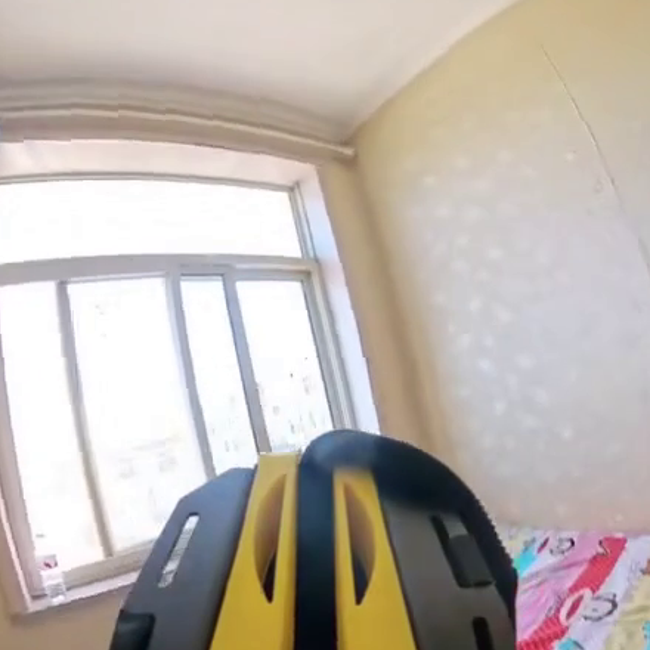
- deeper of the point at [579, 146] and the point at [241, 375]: The point at [241, 375]
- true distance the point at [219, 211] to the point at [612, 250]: 2.0 m
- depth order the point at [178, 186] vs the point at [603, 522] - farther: The point at [178, 186]
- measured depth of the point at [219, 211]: 2.5 m
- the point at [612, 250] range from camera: 1.5 m
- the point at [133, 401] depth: 1.8 m
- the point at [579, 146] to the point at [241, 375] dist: 2.0 m
